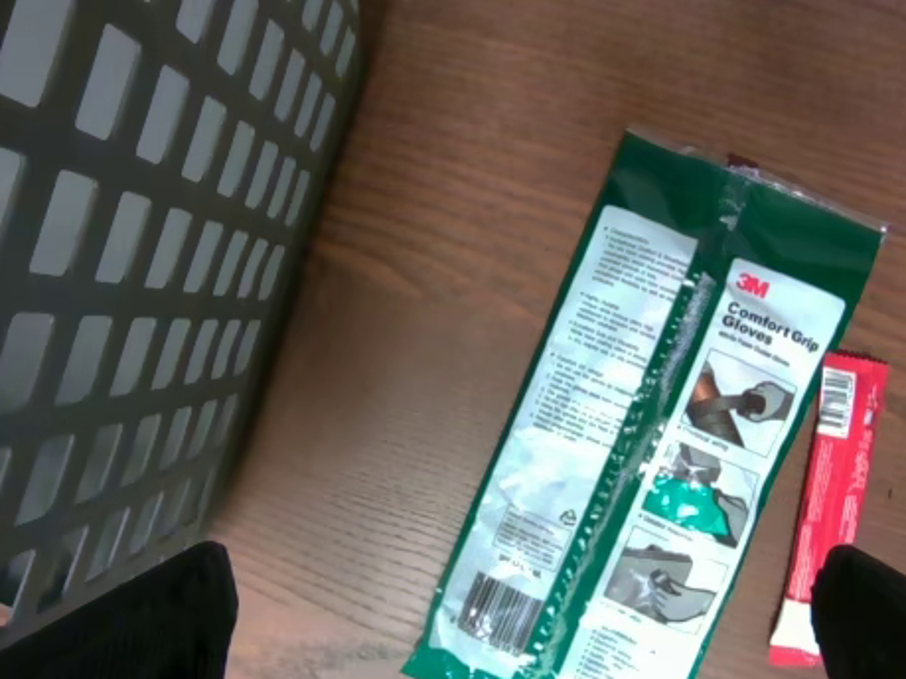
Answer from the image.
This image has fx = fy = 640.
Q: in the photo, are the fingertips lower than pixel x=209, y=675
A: No.
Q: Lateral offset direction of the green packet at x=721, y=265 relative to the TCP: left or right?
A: Confirmed: right.
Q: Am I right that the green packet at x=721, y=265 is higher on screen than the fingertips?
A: Yes.
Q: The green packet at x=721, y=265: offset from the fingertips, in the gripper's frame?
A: Go 10.1 centimetres right, 2.8 centimetres down and 23.3 centimetres forward.
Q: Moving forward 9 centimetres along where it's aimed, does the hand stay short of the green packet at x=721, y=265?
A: yes
